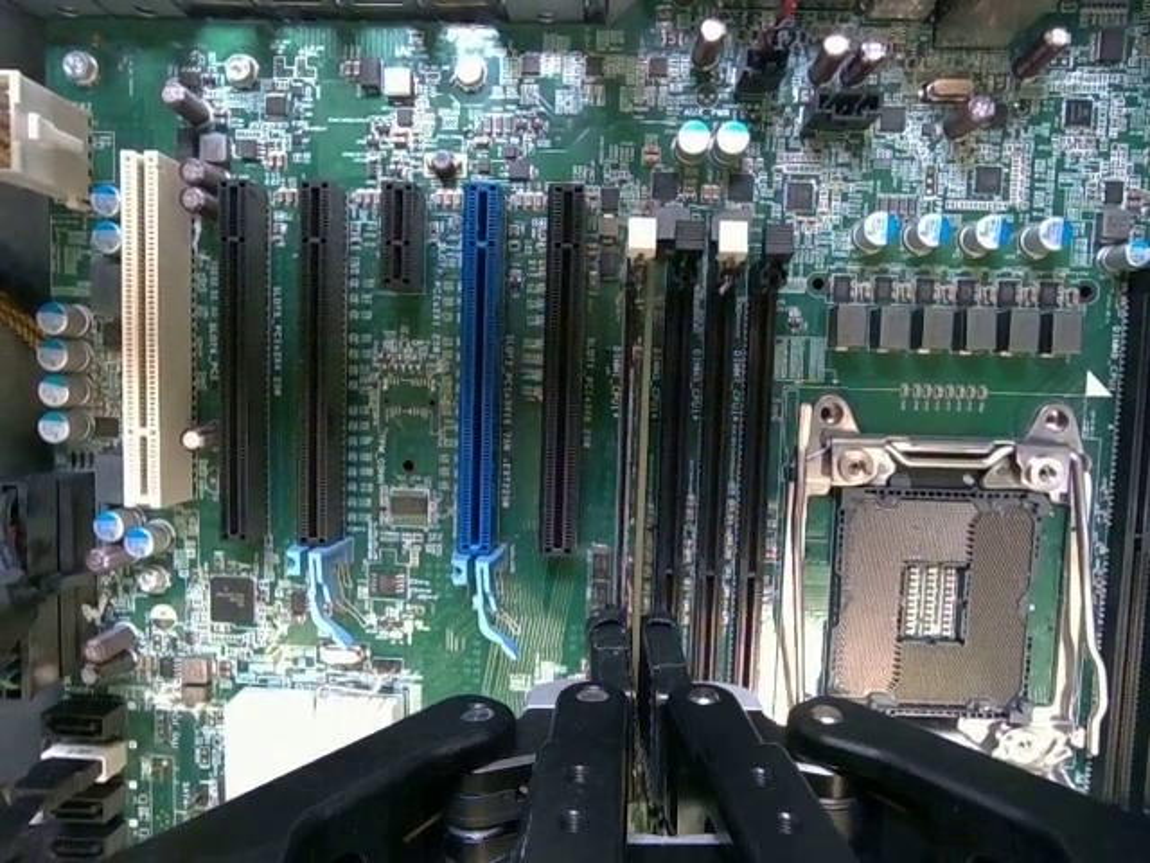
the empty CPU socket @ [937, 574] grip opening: 1.9 inches
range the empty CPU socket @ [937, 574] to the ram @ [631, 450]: 3.3 inches
